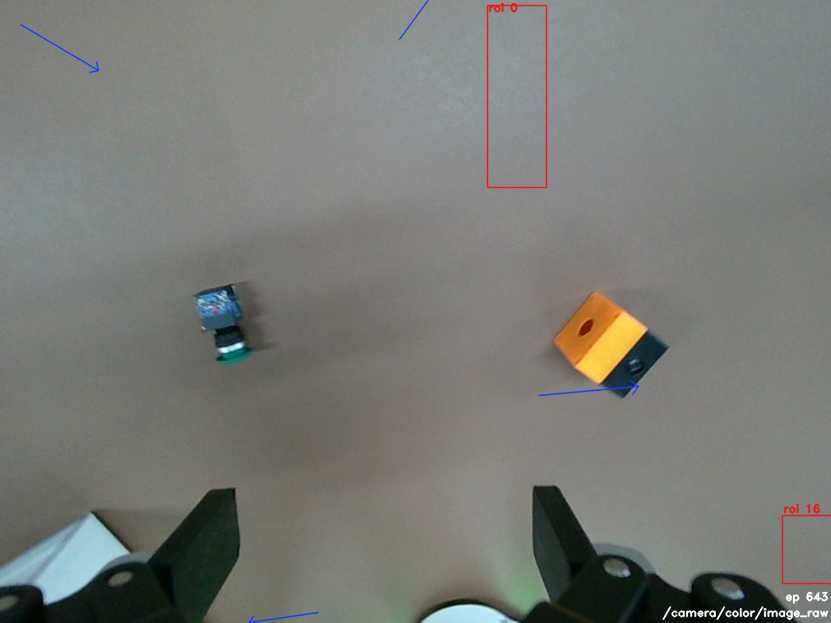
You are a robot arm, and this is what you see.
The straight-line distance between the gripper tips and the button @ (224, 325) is 399 mm.
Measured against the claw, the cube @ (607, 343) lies right.
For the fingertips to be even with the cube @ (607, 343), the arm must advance 324 mm.
